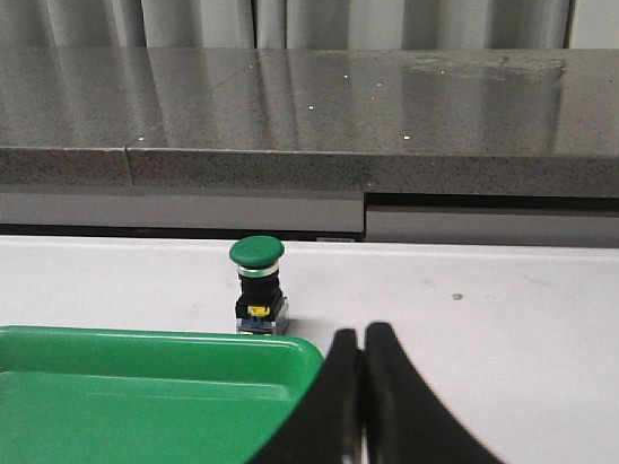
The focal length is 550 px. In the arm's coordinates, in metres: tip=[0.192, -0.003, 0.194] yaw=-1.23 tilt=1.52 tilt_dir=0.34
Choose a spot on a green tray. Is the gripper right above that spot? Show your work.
Green tray: pixel (114, 414)
Where the gripper would land: below the image
Error right in the image: about -0.159 m
Error up in the image: about 0.180 m
Image right, in the arm's axes = (cos(yaw), sin(yaw)) = (cos(-1.23), sin(-1.23)) = (0.334, -0.942)
Image up, in the arm's axes = (-sin(yaw), cos(yaw)) = (0.942, 0.334)
Move = error right * image right + error up * image up = -0.159 * (0.334, -0.942) + 0.180 * (0.942, 0.334) = (0.116, 0.210) m
Goal = tip + move = (0.192, -0.003) + (0.116, 0.210) = (0.308, 0.207) m
Length of the move = sqrt(0.116^2 + 0.210^2) = 0.240 m
Lined up (within 0.02 m)? 0.240 >= 0.02, so no
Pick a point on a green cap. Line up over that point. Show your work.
Green cap: pixel (260, 251)
Where the gripper would land: below the image
Error right in the image: about -0.074 m
Error up in the image: about 0.252 m
Image right, in the arm's axes = (cos(yaw), sin(yaw)) = (cos(-1.23), sin(-1.23)) = (0.334, -0.942)
Image up, in the arm's axes = (-sin(yaw), cos(yaw)) = (0.942, 0.334)
Move = error right * image right + error up * image up = -0.074 * (0.334, -0.942) + 0.252 * (0.942, 0.334) = (0.213, 0.154) m
Goal = tip + move = (0.192, -0.003) + (0.213, 0.154) = (0.405, 0.151) m
Length of the move = sqrt(0.213^2 + 0.154^2) = 0.263 m
Lined up before the move (within 0.02 m)? 0.263 >= 0.02, so no
